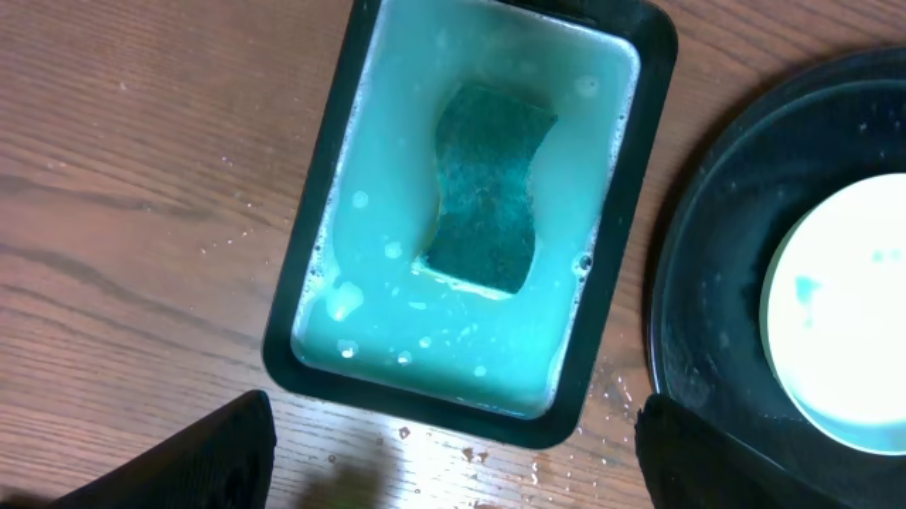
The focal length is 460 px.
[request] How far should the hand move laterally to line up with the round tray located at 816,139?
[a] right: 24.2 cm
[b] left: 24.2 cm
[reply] a
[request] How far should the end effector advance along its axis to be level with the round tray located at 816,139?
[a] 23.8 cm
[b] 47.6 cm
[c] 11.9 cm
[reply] a
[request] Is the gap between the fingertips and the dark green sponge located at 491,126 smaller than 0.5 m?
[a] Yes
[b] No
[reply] a
